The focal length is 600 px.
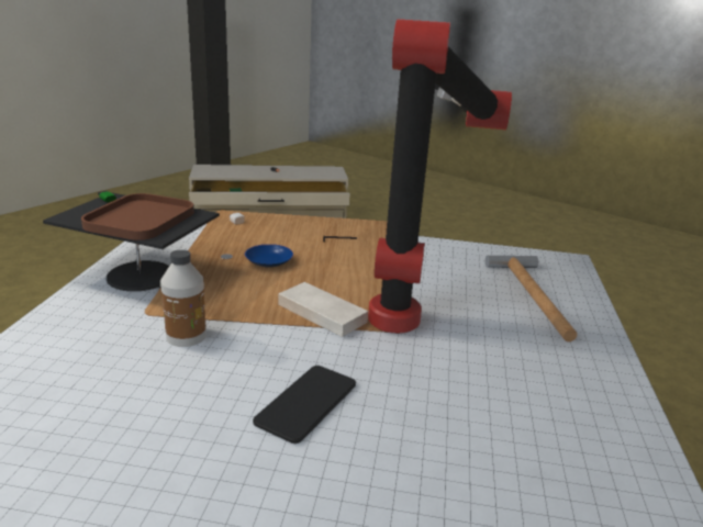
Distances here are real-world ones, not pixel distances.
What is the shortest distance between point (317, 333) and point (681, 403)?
1.895 metres

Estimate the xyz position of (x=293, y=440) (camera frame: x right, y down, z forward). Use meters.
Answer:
(-0.074, 0.226, 0.765)

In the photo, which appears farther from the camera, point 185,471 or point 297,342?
point 297,342

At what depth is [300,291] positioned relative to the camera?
1091mm

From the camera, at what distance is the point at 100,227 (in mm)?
1021

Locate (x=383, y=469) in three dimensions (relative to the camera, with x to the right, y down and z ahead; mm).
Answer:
(40, 253, 737)

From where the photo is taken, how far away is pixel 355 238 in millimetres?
1389

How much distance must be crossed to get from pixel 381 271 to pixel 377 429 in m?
0.281

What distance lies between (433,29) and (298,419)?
22.55 inches

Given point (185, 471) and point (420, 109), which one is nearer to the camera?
point (185, 471)

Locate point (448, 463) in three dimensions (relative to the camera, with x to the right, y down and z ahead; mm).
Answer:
(122, 251, 752)

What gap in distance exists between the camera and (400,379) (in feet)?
2.979

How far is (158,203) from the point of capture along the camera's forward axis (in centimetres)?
116.6

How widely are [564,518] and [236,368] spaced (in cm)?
49.3

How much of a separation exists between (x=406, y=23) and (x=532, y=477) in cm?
63.3

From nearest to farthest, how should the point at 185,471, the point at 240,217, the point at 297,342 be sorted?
the point at 185,471 < the point at 297,342 < the point at 240,217

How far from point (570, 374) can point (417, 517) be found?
1.304 ft

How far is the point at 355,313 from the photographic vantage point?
1.029 metres

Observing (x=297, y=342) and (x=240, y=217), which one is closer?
(x=297, y=342)

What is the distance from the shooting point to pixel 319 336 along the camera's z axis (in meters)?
1.005

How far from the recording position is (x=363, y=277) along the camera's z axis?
1.213 meters

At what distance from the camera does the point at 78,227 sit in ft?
3.431

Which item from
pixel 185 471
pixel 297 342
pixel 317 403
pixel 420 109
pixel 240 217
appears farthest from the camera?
pixel 240 217
